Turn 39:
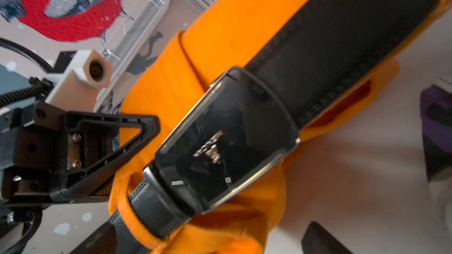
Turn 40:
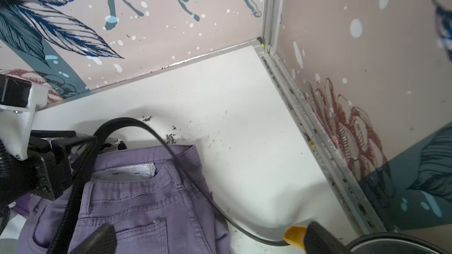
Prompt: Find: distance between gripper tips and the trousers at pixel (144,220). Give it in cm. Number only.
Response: 23.9

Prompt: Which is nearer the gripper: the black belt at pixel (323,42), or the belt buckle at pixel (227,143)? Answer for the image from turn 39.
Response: belt buckle

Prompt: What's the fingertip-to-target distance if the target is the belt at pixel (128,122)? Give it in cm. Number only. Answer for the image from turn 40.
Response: 43.1

